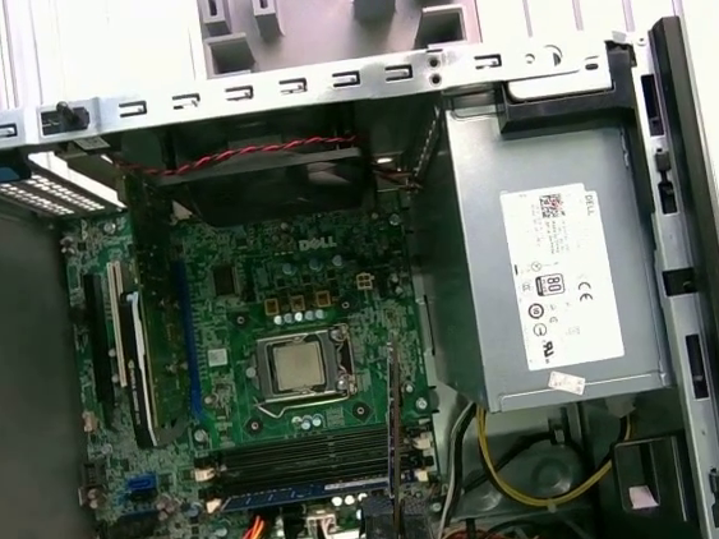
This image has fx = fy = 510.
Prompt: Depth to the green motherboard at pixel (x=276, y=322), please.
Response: roughly 35.5cm

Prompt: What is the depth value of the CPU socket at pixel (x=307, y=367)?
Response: roughly 35.2cm

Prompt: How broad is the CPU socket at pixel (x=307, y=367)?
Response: roughly 6.6cm

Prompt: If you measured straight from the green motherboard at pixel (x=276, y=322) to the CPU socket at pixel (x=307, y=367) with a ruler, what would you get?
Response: roughly 3.8cm

